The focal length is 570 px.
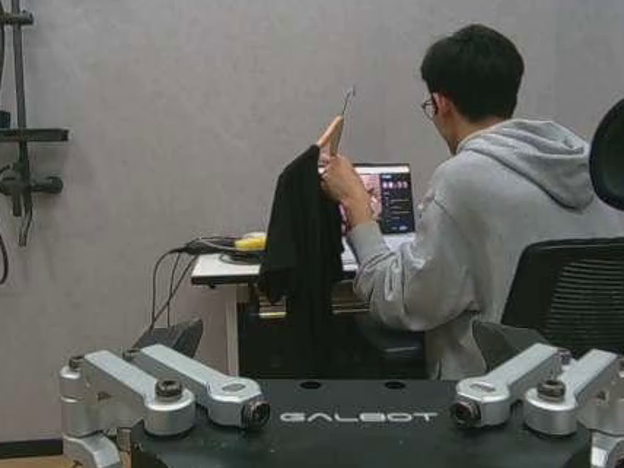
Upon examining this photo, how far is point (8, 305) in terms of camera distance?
6.279 ft

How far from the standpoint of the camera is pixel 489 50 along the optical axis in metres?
1.059

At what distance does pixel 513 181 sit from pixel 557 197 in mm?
82

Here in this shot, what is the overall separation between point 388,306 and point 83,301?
50.34 inches

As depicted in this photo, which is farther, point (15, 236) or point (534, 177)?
point (15, 236)

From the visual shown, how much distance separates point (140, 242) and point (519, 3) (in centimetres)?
152.1

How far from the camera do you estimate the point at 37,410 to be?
6.495 feet

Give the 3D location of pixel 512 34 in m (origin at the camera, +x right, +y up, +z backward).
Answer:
(0.679, 0.676, -1.896)

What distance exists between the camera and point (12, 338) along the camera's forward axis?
1933mm

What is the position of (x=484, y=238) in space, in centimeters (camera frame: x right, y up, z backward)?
(28.6, -0.6, -95.1)

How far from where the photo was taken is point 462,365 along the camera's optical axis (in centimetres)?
104.2

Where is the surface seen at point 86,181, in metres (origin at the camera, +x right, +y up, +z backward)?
(-0.738, 0.174, -1.874)

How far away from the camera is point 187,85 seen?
1855 mm

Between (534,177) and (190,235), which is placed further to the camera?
(190,235)

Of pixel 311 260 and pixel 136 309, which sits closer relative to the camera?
pixel 311 260

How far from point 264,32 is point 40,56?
72.3 cm

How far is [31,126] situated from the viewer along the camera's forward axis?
1.834 m

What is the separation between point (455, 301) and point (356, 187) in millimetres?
307

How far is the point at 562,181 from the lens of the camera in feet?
3.141

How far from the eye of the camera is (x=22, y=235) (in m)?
1.805

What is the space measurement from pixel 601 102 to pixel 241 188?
45.91 inches
